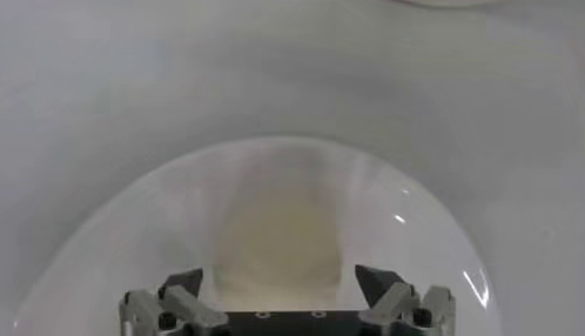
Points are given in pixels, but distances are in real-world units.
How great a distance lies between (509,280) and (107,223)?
28.9 cm

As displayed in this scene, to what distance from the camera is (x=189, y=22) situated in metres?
0.236

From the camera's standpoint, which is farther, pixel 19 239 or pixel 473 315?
pixel 473 315

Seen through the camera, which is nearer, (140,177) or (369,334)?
(369,334)

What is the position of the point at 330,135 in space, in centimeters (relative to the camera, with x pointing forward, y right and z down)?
(26.2, 2.5, -2.1)

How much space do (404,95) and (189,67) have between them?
148 millimetres

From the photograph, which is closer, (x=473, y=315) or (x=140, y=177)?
(x=140, y=177)

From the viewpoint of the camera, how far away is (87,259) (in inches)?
7.93

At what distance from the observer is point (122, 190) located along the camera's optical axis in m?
0.221

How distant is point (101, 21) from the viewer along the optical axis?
0.221 m

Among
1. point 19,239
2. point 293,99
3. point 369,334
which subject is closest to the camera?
point 369,334

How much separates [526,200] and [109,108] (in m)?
0.305

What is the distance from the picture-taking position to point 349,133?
0.872 feet

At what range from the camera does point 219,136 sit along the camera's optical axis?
240 mm

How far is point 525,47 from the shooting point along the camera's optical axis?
31.1 centimetres

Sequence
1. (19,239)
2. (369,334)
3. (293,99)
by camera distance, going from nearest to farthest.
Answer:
(369,334)
(19,239)
(293,99)

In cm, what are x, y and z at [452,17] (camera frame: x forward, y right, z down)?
(29.2, 11.5, -10.8)

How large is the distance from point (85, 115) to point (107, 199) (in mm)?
50

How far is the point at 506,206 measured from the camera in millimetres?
303

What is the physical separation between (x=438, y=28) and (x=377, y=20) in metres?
0.048

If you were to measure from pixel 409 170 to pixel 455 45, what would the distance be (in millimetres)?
98

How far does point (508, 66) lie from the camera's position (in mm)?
305

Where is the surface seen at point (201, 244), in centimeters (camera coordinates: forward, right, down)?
(22.8, -5.5, 4.6)
